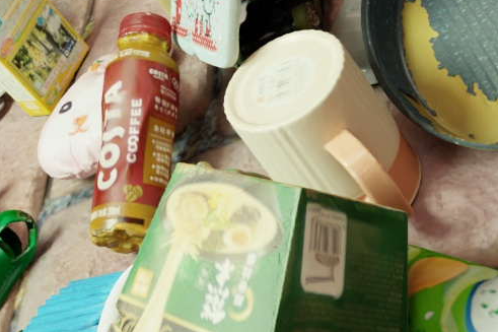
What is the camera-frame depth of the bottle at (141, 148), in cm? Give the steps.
Edges: (148, 12), (125, 253)
Actual span across the line of sight ≈ 17.6 cm
Span in the image = √((148 − 125)² + (253 − 12)²) = 242 px
Focal length ≈ 930 px
Distance from the camera = focal length × actual span / span in the image = 930 × 17.6 / 242 = 67.6 cm
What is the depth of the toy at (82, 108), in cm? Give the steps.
Edges: (97, 57), (69, 179)
Actual span across the line of sight ≈ 10.4 cm
Span in the image = √((97 − 69)² + (179 − 57)²) = 125 px
Distance from the camera = focal length × actual span / span in the image = 930 × 10.4 / 125 = 77.4 cm
